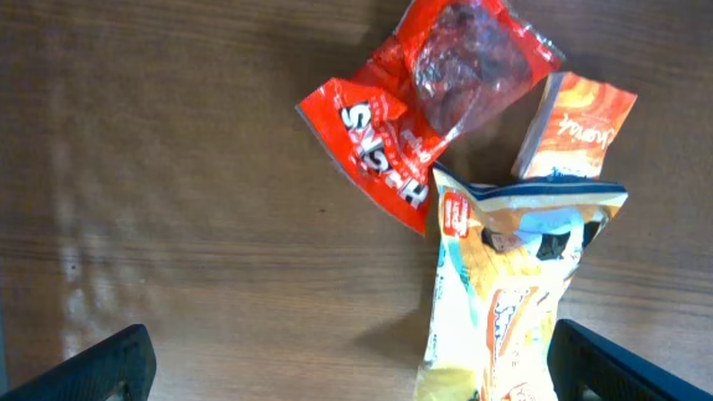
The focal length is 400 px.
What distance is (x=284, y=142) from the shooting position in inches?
11.26

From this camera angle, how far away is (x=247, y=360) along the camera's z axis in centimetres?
31.5

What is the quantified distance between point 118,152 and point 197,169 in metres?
0.06

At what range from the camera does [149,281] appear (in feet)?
0.99

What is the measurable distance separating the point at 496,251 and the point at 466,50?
0.12m

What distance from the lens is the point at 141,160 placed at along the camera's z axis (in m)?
0.28

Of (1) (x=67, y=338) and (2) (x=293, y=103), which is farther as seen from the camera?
(1) (x=67, y=338)

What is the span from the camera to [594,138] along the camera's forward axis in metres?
0.26

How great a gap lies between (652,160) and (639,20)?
0.10 m

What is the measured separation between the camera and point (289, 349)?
315mm

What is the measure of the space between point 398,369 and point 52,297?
0.27 m

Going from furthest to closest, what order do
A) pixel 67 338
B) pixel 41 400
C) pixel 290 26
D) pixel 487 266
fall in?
pixel 67 338
pixel 290 26
pixel 487 266
pixel 41 400

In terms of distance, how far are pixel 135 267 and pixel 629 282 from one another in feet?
1.25

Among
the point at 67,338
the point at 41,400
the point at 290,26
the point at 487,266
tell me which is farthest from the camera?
the point at 67,338

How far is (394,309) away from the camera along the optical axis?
312 mm

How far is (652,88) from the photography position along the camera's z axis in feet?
0.95

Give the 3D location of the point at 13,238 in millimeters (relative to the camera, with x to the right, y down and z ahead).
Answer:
(-253, 28, 292)

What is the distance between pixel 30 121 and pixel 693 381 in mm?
552

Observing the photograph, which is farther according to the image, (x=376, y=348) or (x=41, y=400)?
(x=376, y=348)

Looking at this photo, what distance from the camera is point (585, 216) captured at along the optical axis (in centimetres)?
25.1

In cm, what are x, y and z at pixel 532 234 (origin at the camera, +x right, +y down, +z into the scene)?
(10.7, 2.0, 24.3)

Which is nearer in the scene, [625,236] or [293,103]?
[293,103]

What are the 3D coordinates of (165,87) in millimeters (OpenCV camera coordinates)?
(-132, -78, 276)
